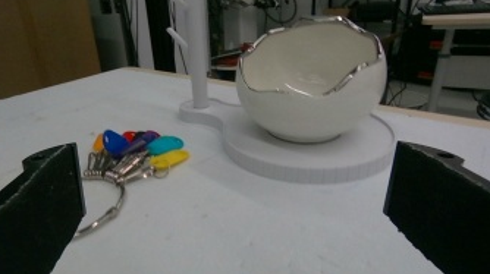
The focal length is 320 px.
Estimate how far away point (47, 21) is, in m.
1.75
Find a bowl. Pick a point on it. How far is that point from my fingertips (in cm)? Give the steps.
Where the fingertips would meet: pixel (224, 160), depth ≈ 11.2 cm
Bowl: pixel (313, 68), depth ≈ 34.3 cm
Forward = object depth − fingertip depth = 34.3 − 11.2 = 23.1 cm
Right of the fingertips ≈ 11.4 cm
Down from the fingertips ≈ -8.6 cm
Total distance = √(forward² + right² + down²) = √(23.1² + 11.4² + (-8.6)²) = 27.2 cm
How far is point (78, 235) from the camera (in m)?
0.23
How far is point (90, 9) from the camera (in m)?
2.08
